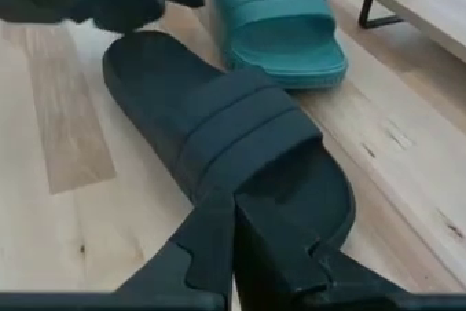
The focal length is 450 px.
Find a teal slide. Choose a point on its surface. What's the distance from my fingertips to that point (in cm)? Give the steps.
Where the fingertips would meet: pixel (231, 200), depth ≈ 10.9 cm
Teal slide: pixel (276, 24), depth ≈ 38.6 cm
Ahead = object depth − fingertip depth = 38.6 − 10.9 = 27.7 cm
Right of the fingertips ≈ 6.7 cm
Down from the fingertips ≈ -10.6 cm
Total distance = √(ahead² + right² + down²) = √(27.7² + 6.7² + (-10.6)²) = 30.4 cm
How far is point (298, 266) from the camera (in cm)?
6.5
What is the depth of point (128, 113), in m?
0.334
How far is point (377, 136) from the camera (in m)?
0.345
